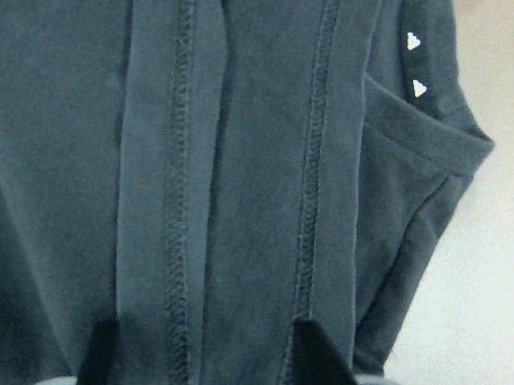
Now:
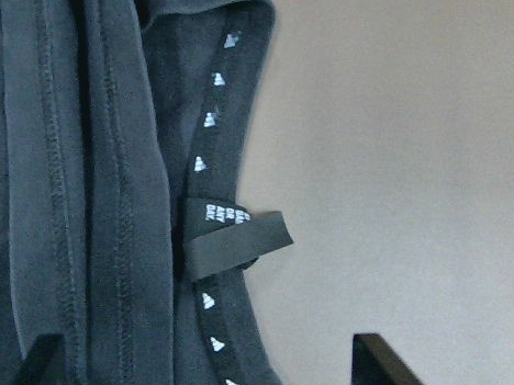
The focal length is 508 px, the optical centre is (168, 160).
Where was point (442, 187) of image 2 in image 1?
out of view
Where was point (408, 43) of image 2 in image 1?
out of view
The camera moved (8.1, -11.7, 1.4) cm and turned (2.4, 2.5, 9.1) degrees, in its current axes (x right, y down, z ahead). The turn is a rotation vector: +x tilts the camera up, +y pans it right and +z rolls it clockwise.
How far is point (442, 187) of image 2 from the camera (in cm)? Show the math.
Match in image 1: out of view, so can't triangulate
Depth: about 24.6 cm
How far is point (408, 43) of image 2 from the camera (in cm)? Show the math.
Match in image 1: out of view, so can't triangulate
Depth: about 26.2 cm
